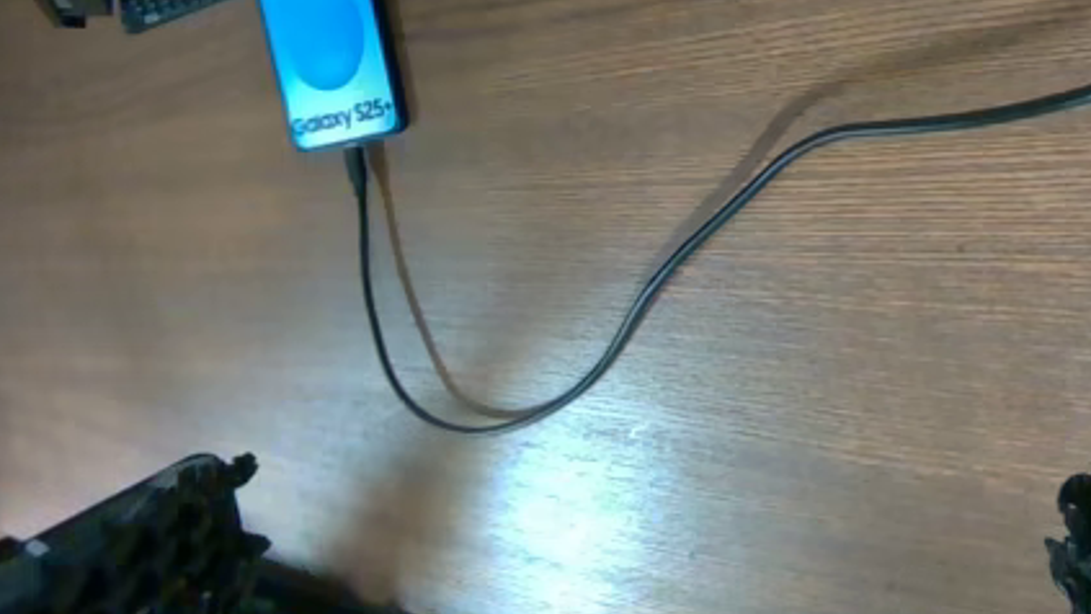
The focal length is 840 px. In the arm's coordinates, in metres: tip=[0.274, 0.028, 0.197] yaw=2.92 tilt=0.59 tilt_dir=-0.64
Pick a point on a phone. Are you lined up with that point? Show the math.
Phone: pixel (328, 32)
Where the gripper would land: (989, 203)
Offset right in the picture ≈ -0.310 m
Offset up in the picture ≈ 0.054 m
Picture right, in the arm's axes = (cos(yaw), sin(yaw)) = (cos(2.92), sin(2.92)) = (-0.976, 0.220)
Picture up, in the arm's axes = (-sin(yaw), cos(yaw)) = (-0.220, -0.976)
Move = offset right · picture right + offset up · picture up = -0.310 · (-0.976, 0.220) + 0.054 · (-0.220, -0.976) = (0.291, -0.121) m
Target = tip + move = (0.274, 0.028) + (0.291, -0.121) = (0.565, -0.093) m
Length of the move = √(0.291² + (-0.121)²) = 0.315 m
Lined up (within 0.02 m)? 0.315 ≥ 0.02, so no
